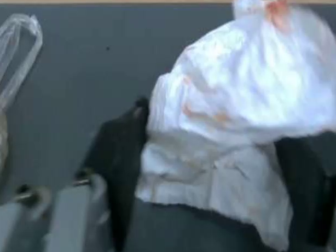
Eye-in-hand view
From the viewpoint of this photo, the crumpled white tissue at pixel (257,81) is 8.7 cm away.
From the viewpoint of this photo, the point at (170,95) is 9.7 cm away.
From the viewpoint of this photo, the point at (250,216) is 10.0 cm away.
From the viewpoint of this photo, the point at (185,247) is 10.6 cm away.
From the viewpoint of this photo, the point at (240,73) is 8.9 cm away.
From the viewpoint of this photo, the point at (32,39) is 17.1 cm away.
